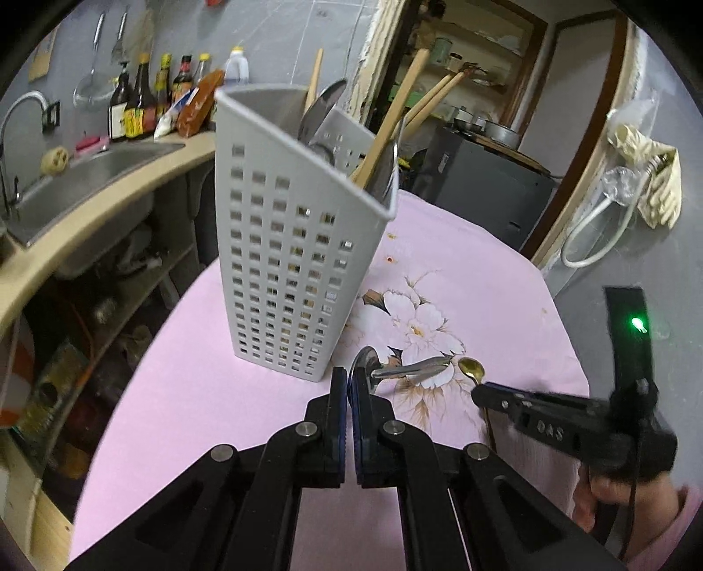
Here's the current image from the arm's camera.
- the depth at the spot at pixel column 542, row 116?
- About 0.948 meters.
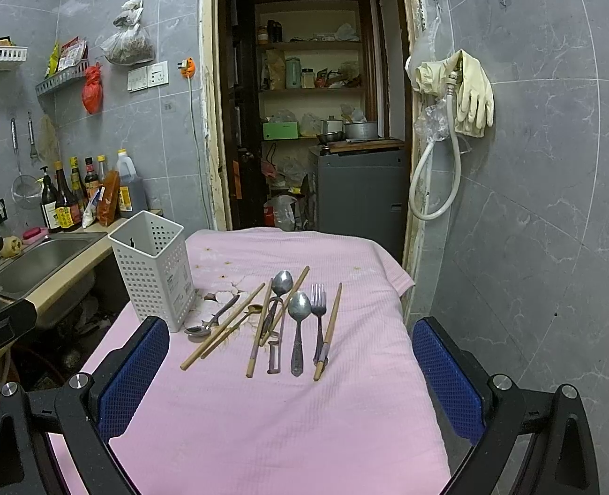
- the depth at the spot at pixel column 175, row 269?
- About 0.411 meters.
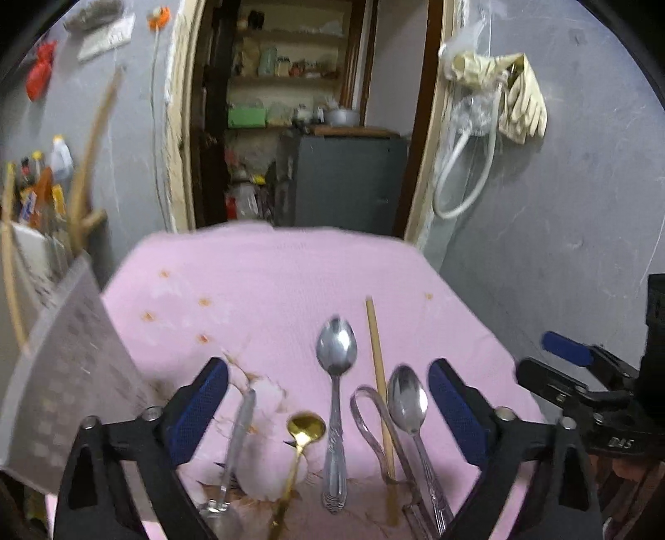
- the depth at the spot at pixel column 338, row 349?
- About 0.217 meters.
